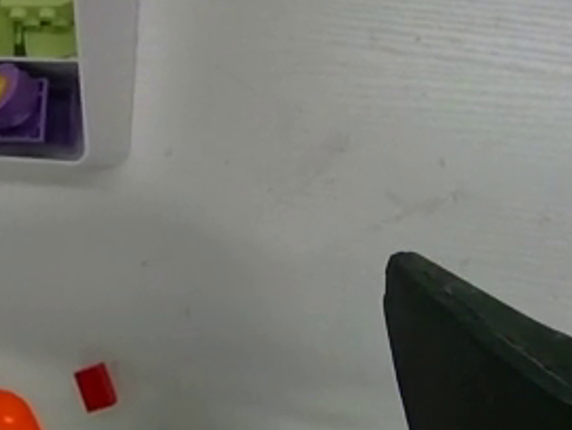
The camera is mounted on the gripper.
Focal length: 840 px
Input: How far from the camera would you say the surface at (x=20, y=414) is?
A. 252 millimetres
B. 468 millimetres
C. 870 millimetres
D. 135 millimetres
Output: B
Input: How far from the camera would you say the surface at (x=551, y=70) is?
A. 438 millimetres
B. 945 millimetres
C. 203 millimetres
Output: A
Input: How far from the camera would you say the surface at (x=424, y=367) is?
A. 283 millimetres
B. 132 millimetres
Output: B
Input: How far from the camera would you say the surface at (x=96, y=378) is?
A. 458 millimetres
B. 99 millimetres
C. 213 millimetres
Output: A
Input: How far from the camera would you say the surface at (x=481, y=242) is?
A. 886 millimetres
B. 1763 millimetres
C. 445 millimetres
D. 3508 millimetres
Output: C
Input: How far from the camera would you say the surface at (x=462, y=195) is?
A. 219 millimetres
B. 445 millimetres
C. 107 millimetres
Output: B
